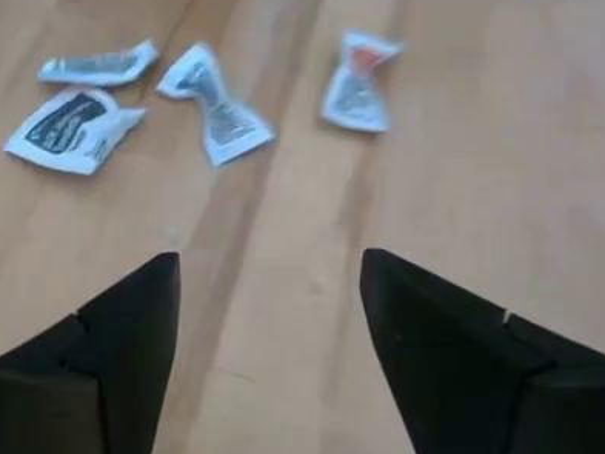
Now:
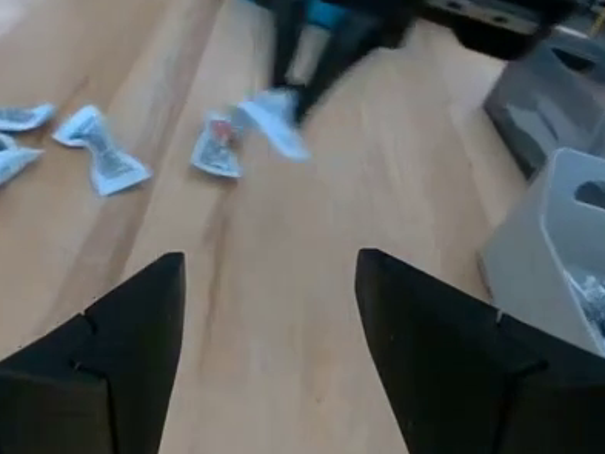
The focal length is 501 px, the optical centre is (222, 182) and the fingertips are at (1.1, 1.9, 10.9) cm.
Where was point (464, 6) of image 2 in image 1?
out of view
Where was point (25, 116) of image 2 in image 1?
[125, 62]
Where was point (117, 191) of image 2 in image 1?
[233, 159]
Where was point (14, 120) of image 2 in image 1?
[113, 71]
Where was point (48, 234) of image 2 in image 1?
[155, 221]
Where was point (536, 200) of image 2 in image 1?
out of view
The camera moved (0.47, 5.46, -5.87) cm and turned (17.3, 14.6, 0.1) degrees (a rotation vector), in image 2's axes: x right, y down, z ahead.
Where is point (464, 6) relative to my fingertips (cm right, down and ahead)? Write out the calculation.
Same point in image 1: out of view, so can't triangulate
Depth ≈ 21.1 cm
Right of the camera = (x - centre x) * depth / focal length = (464 - 222) * 21.1 / 501 = 10.2 cm
Down from the camera = (y - centre y) * depth / focal length = (6 - 182) * 21.1 / 501 = -7.4 cm
From the fingertips = (right, down, depth) - fingertips = (10.2, -7.4, 21.1) - (1.1, 1.9, 10.9) = (9.1, -9.3, 10.2) cm
Between the fingers? no
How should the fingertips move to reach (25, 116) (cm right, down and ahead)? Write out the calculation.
Same point in image 1: (125, 62)
Lens distortion: small
With the camera's turn undone = (125, 62) rotated by (-17.3, -14.6, -0.1) degrees = (-14, 213)
Parallax in y = 213 - 116 = 97 px
Pixels from centre = 213 - 182 = 31 px
Depth = (focal length * move down - pixels from centre * move ahead) / parallax = (501 * 5.46 - 31 * (-5.87)) / 97 = (2735.46 - (-181.97)) / 97 = 2917.43 / 97 = 30.1 cm
Right of the camera = (x - centre x) * depth / focal length = (25 - 222) * 30.1 / 501 = -11.8 cm
Down from the camera = (y - centre y) * depth / focal length = (116 - 182) * 30.1 / 501 = -4.0 cm
From the fingertips = (right, down, depth) - fingertips = (-11.8, -4.0, 30.1) - (1.1, 1.9, 10.9) = (-12.9, -5.9, 19.2) cm
Between the fingers? no
